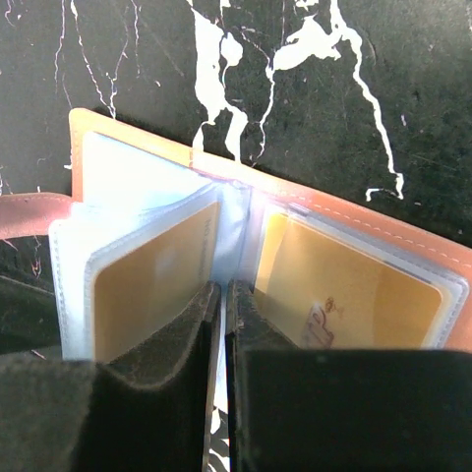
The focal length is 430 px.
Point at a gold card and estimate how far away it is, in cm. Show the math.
Pixel: (337, 299)
Edge pixels: (260, 264), (422, 341)
Size in pixels = sqrt((422 - 260)^2 + (341 - 264)^2) = 179 px
Real size ≈ 5.3 cm
Distance = focal length * real size / size in pixels = 430 * 5.3 / 179 = 12.7 cm
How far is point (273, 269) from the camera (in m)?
0.135
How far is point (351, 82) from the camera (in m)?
0.110
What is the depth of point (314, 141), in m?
0.121
